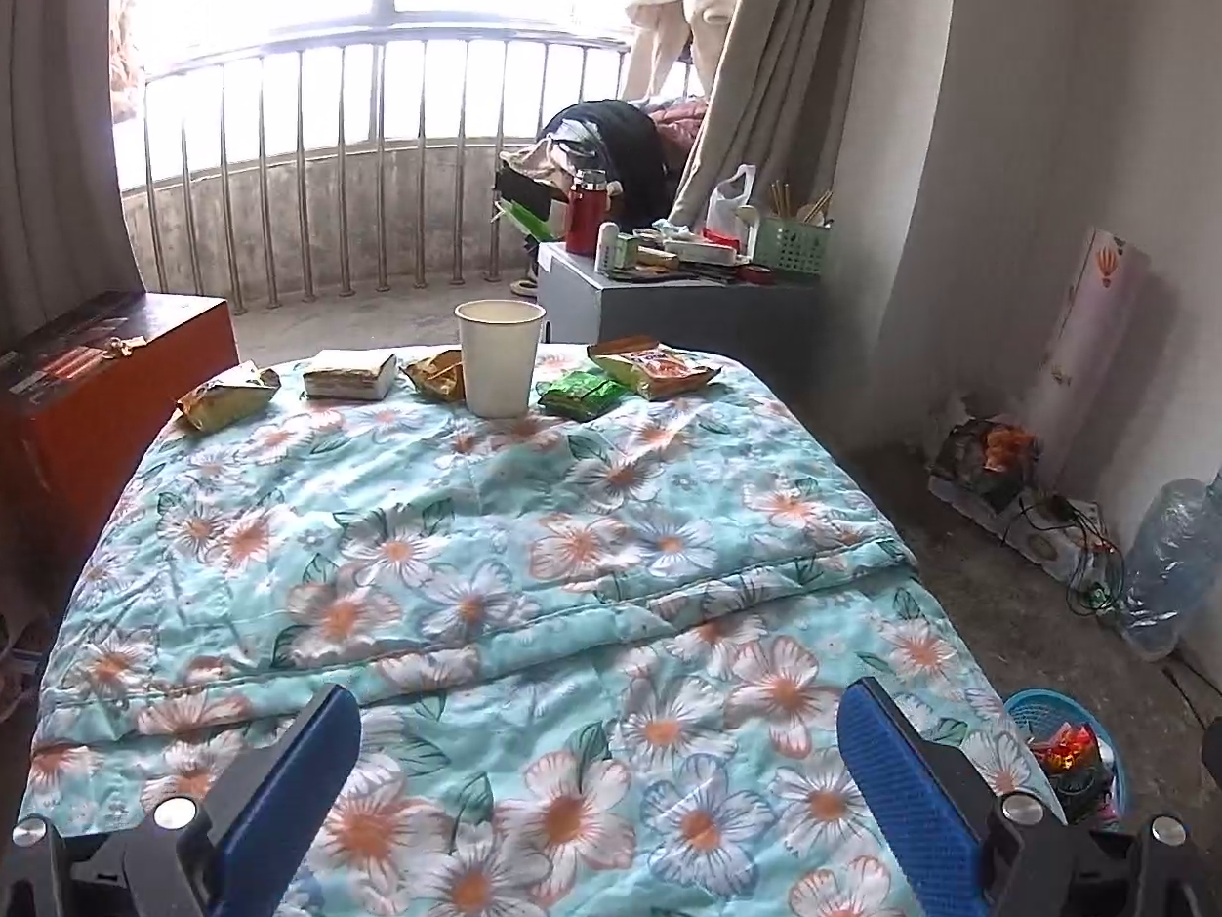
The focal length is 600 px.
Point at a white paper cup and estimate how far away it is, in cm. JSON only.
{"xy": [502, 332], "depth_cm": 43.1}
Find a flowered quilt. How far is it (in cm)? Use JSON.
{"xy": [599, 896], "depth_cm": 21.8}
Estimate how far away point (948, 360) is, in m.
1.410
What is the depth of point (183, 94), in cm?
129.0
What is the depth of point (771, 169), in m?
1.277
